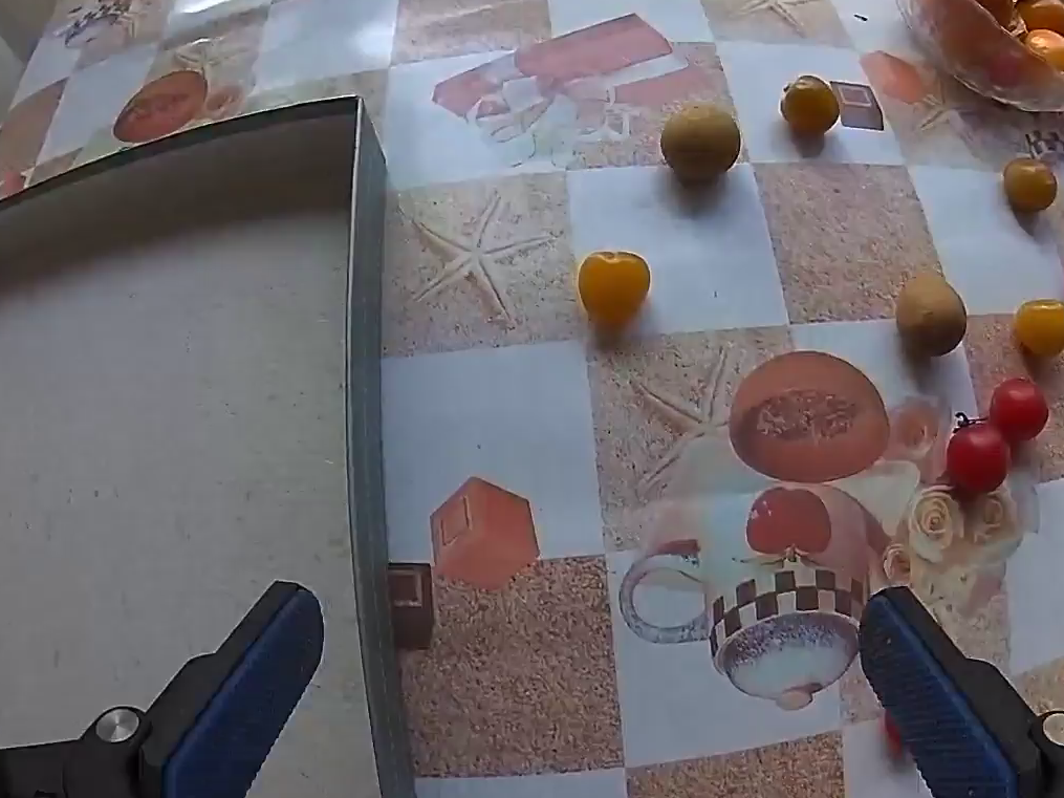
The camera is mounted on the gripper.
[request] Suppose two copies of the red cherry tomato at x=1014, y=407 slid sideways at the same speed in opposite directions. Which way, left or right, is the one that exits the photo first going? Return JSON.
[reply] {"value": "right"}
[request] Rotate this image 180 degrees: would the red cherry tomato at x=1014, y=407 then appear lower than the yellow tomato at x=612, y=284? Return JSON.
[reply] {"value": "no"}
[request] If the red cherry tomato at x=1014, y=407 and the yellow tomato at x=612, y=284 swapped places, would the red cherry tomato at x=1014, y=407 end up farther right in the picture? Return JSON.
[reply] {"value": "no"}
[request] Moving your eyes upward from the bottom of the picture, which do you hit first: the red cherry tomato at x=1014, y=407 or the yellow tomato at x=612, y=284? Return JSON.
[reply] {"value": "the red cherry tomato"}
